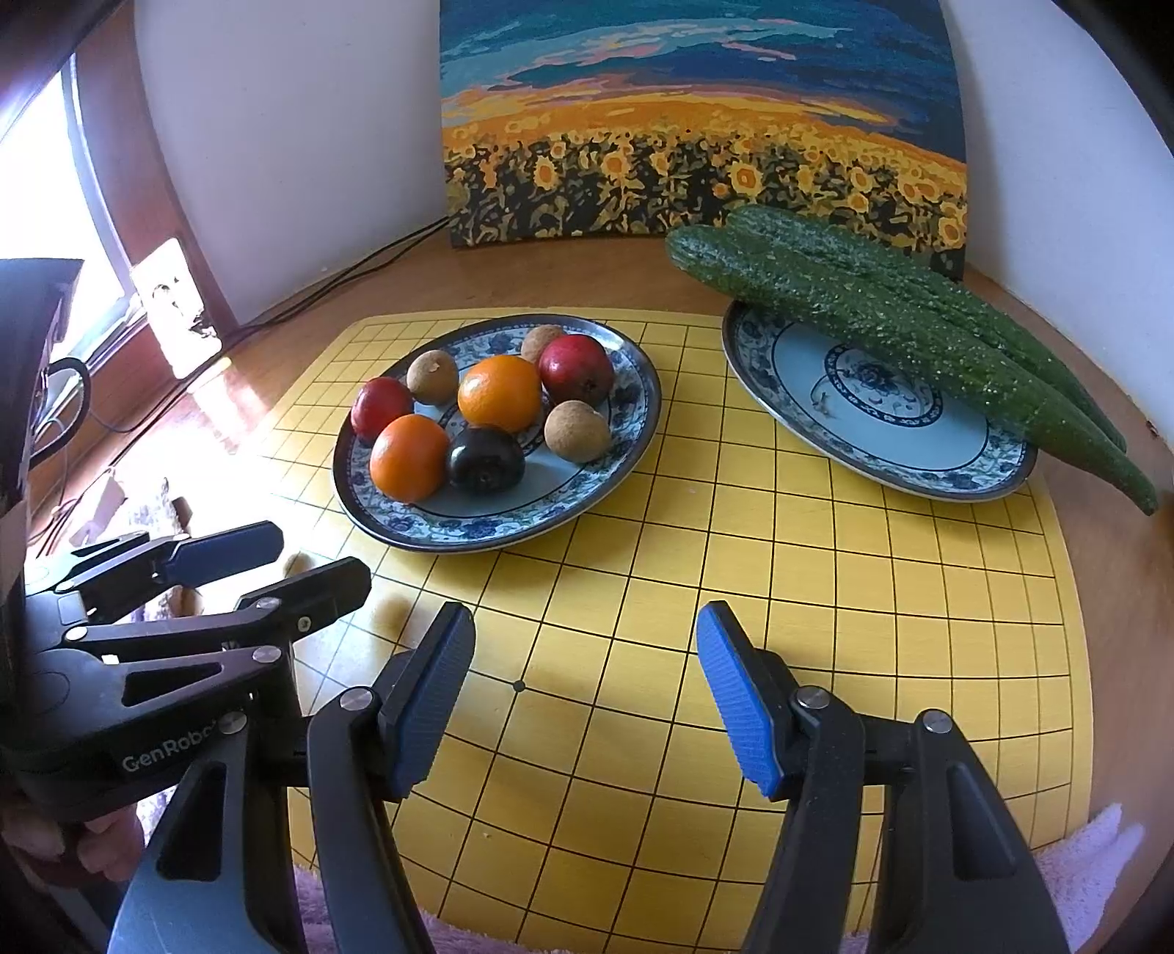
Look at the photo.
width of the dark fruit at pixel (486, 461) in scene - 1.1 inches.
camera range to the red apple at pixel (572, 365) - 6.9 inches.
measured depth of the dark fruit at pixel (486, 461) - 6.1 inches.
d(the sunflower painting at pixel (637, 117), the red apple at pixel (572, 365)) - 11.3 inches.
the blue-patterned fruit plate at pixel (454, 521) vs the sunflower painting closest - The blue-patterned fruit plate.
